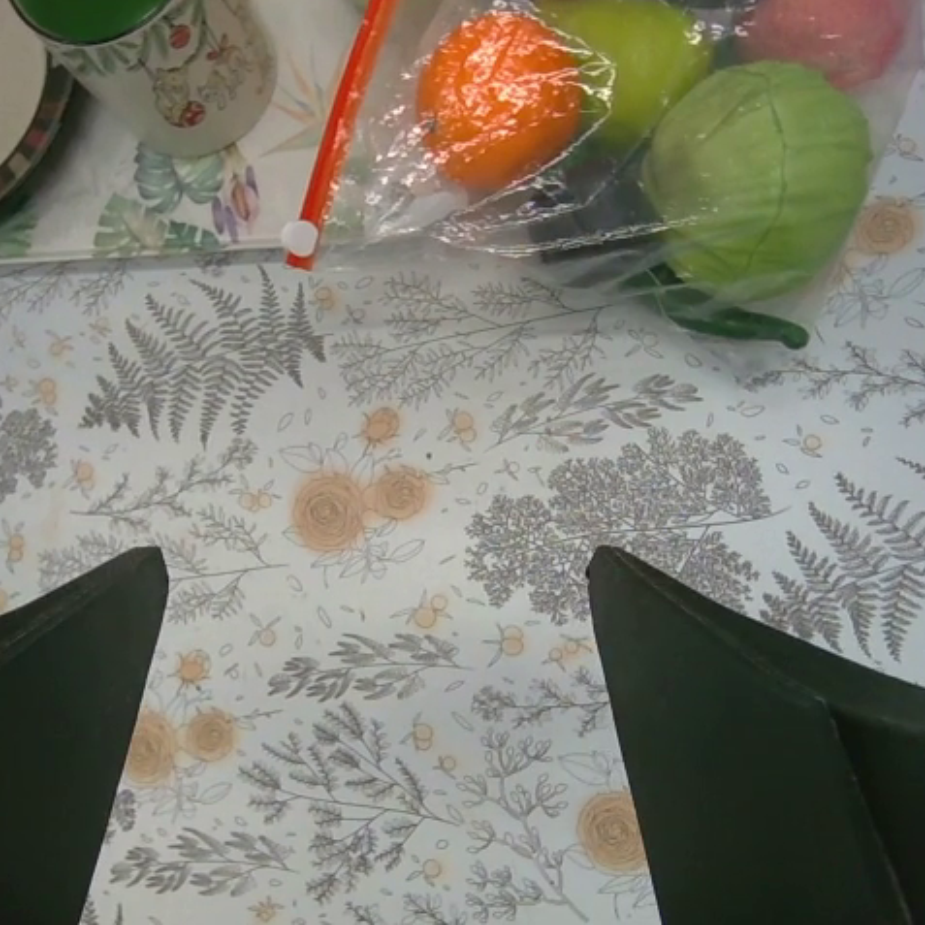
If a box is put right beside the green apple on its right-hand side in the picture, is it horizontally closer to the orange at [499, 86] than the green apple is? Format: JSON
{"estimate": "no"}
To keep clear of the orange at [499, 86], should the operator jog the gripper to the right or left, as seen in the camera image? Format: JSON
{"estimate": "left"}
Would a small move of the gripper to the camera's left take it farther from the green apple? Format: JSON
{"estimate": "yes"}
